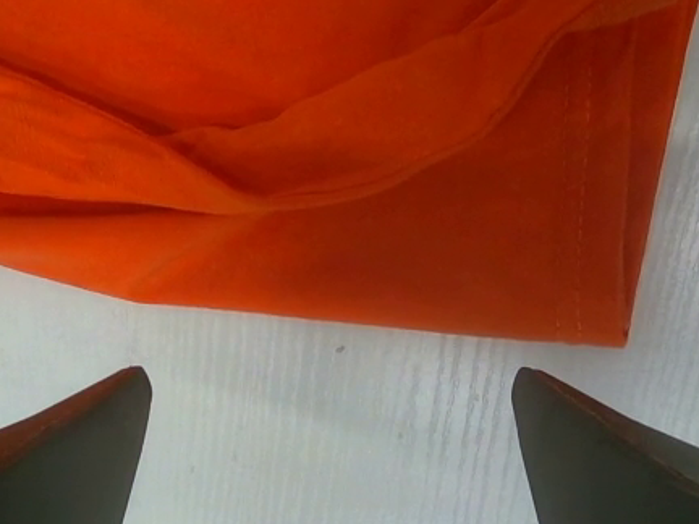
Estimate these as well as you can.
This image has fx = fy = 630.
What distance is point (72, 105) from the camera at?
about 22.0 cm

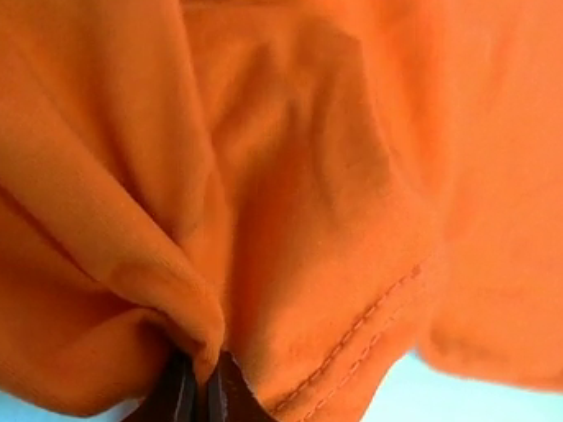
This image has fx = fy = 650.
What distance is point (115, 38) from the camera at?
about 11.9 cm

